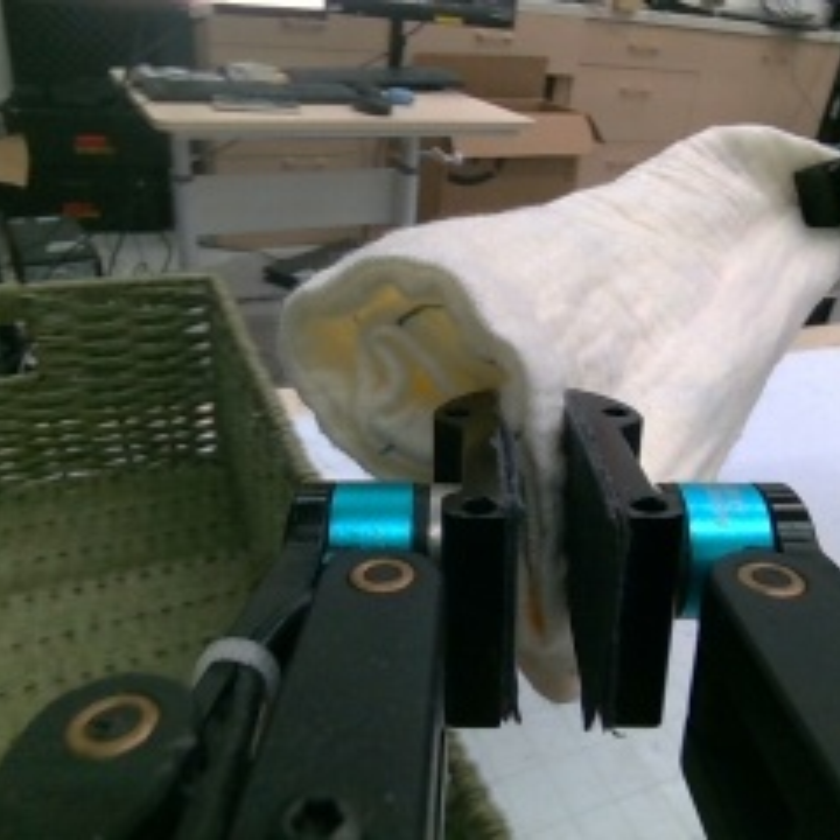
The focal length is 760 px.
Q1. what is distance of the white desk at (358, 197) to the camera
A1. 204.8 cm.

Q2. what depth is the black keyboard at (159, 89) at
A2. 152.8 cm.

